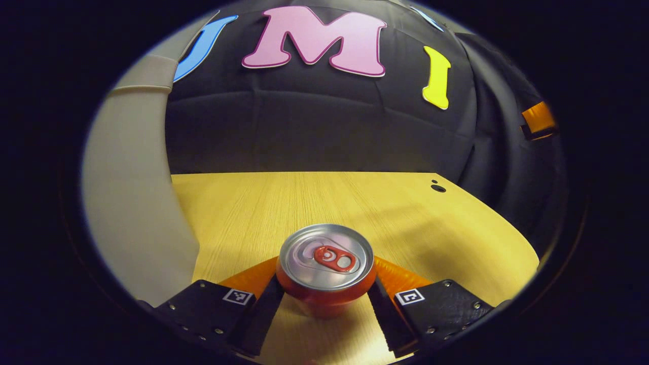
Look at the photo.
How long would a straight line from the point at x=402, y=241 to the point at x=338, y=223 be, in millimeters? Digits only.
121
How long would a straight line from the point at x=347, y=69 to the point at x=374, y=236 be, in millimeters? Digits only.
429
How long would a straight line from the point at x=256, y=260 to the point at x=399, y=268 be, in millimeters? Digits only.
179
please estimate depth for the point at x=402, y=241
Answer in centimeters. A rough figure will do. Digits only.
24
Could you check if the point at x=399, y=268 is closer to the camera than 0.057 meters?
no
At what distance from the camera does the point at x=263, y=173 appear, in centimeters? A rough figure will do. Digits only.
45
